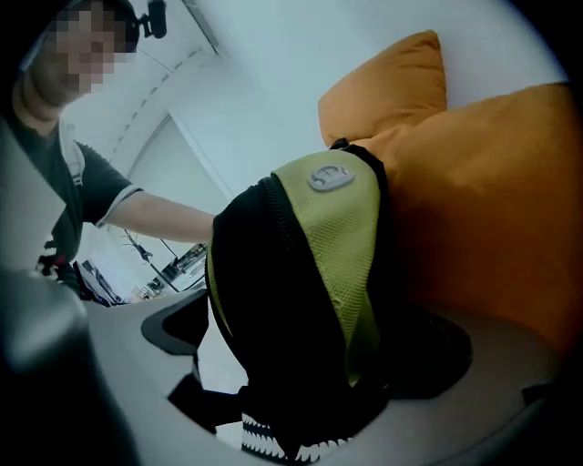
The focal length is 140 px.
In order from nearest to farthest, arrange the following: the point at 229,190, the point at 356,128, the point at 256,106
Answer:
the point at 356,128 → the point at 256,106 → the point at 229,190

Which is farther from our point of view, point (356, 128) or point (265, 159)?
point (265, 159)

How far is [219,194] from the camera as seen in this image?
173.4 centimetres

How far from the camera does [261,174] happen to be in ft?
5.189

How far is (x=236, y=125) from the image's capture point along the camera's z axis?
1287mm

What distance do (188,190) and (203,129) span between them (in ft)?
2.864

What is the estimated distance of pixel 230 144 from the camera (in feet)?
4.554

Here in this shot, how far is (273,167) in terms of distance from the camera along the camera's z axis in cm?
154.9

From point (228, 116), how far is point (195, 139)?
0.508 metres

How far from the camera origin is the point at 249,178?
63.03 inches

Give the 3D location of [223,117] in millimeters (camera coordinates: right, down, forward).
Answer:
(-806, -1324, 1230)

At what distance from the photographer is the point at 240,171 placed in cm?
155.1

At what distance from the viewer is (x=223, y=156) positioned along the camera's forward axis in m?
1.448

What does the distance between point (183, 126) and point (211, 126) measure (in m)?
0.429

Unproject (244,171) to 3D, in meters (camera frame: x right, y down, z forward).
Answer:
(-0.591, -0.733, 1.556)

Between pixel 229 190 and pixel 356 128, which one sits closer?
pixel 356 128

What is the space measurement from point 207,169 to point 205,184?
0.227 meters
